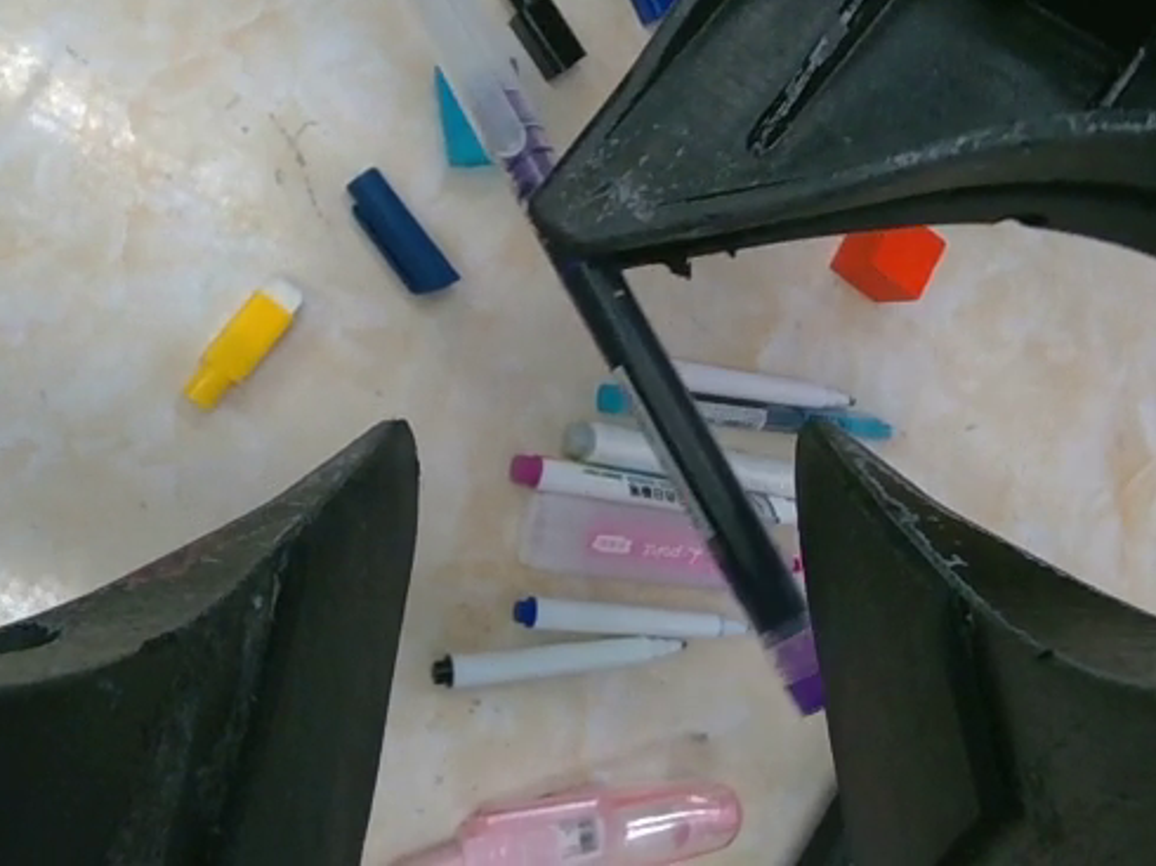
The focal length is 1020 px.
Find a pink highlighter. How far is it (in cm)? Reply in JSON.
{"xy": [697, 808], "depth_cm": 31.4}
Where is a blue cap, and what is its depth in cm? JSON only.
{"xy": [414, 253], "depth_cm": 30.1}
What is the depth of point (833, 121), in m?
0.16
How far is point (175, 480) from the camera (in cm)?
28.2
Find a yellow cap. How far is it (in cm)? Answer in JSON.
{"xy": [260, 322], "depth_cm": 28.1}
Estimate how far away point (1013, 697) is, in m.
0.07
